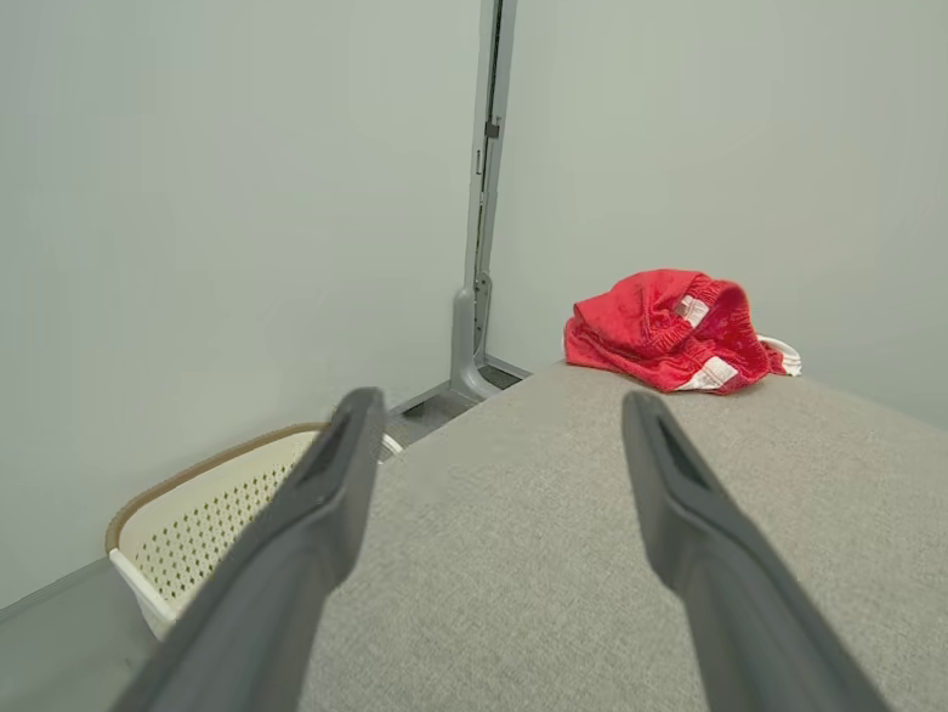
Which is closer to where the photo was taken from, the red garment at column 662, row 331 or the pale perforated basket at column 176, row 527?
red garment
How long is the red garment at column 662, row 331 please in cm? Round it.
17
